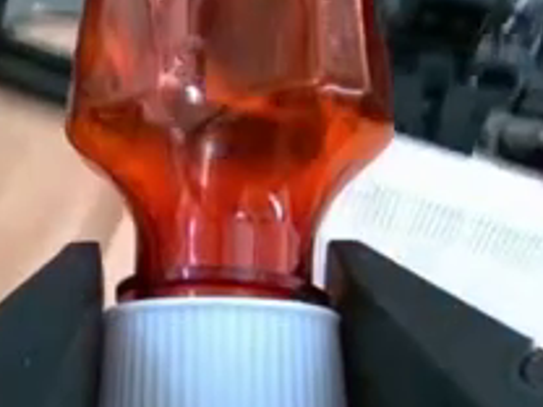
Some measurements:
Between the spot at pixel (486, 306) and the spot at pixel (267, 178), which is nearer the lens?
The spot at pixel (267, 178).
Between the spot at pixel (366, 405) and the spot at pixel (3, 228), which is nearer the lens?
The spot at pixel (366, 405).
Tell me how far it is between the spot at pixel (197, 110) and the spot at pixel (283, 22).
~0.015m.
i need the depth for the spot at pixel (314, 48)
~0.100m.
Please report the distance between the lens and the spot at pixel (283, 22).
~0.101m.
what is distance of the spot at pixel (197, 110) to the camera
~0.100m.
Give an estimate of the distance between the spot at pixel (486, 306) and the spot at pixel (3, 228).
~0.328m.
